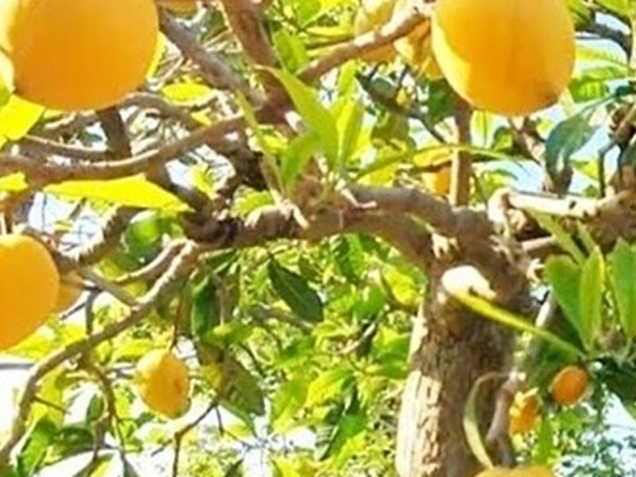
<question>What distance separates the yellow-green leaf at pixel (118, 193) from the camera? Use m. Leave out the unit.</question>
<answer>0.836</answer>
